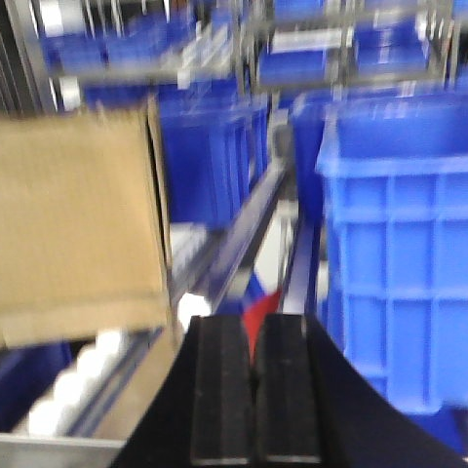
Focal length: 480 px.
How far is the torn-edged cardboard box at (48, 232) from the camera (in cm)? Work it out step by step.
Physical span ≈ 20.0 cm
Edges: (35, 119), (61, 338)
Span in the image = √((61 - 35)² + (338 - 119)²) = 221 px
Distance from the camera = focal length · physical span / span in the image = 480 · 20.0 / 221 = 43.4 cm
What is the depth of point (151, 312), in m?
0.448
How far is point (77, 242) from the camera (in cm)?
41.8
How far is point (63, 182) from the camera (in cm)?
40.3
